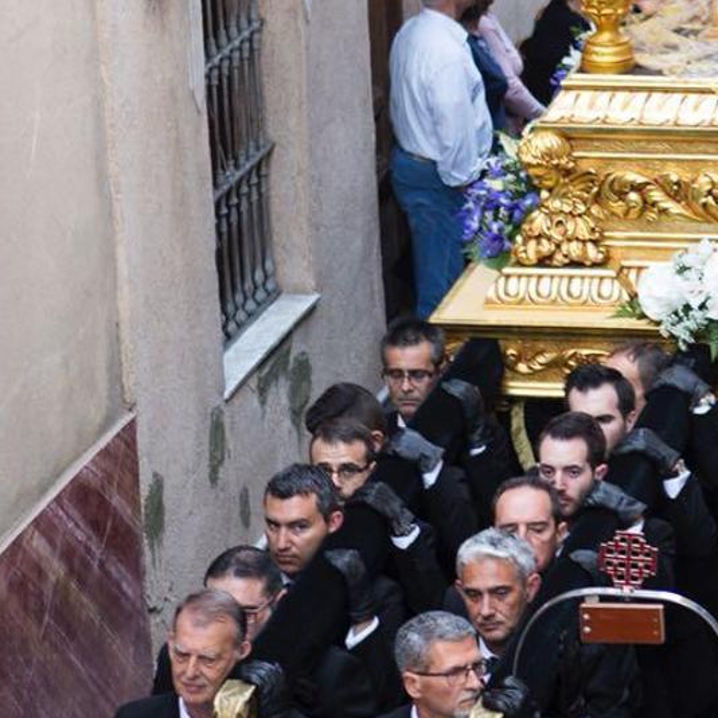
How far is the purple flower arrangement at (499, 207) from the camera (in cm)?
1118.8
